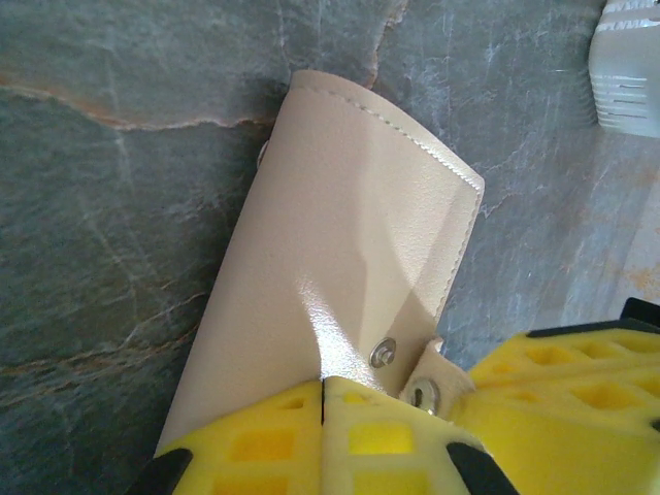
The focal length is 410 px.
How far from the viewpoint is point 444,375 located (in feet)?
0.325

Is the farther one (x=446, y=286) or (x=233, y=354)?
(x=446, y=286)

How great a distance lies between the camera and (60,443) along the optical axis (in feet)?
0.224

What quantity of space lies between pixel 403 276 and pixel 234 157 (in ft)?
0.158

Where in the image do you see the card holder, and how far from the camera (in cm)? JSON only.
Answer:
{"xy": [351, 237], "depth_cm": 8.1}

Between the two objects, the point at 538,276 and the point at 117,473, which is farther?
the point at 538,276

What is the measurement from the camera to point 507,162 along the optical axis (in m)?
0.170

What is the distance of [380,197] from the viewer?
8.3 cm

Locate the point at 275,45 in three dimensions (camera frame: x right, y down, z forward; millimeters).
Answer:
(-9, -38, 76)

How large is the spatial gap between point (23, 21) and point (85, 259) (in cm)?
3.3

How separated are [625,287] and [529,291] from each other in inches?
18.10

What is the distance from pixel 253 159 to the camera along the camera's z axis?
0.080 meters

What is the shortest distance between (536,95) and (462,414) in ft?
0.473

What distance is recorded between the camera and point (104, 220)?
0.208 feet

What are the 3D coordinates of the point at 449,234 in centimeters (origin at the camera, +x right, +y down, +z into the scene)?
(3.3, -0.4, 10.7)

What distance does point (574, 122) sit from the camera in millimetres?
218

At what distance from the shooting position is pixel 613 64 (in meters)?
0.195
